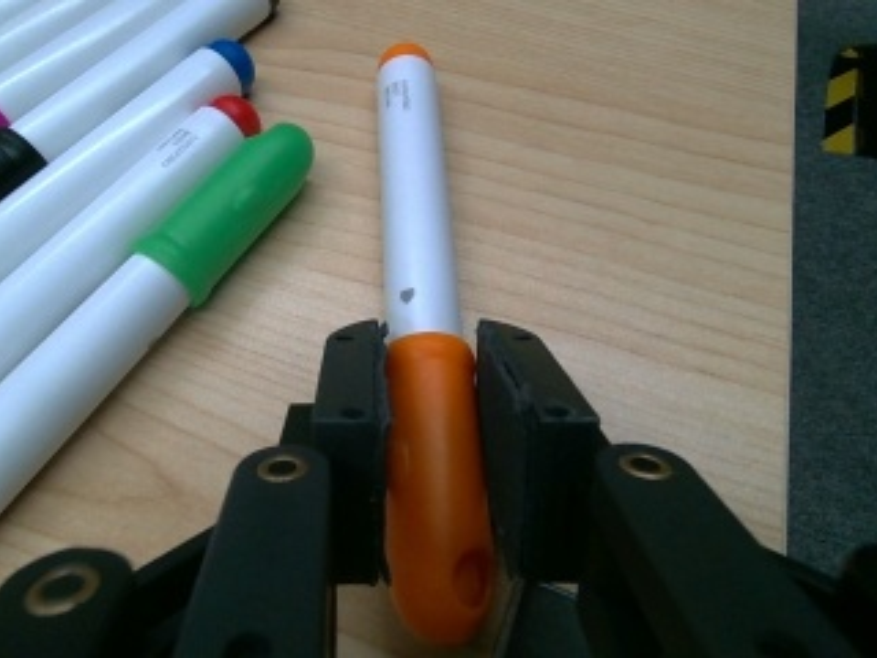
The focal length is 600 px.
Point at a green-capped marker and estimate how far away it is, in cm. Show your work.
Position in the image: (204, 234)
Edge pixels: (206, 178), (262, 231)
Size in pixels = √((262 − 206)² + (231 − 178)²) = 77 px
Physical size ≈ 1.6 cm
Distance = focal length × physical size ÷ size in pixels = 600 × 1.6 ÷ 77 = 12.5 cm
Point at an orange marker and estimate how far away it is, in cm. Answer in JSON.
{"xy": [439, 544], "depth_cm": 7.7}
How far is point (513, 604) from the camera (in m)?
0.080
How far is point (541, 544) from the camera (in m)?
0.073
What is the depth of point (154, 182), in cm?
12.5
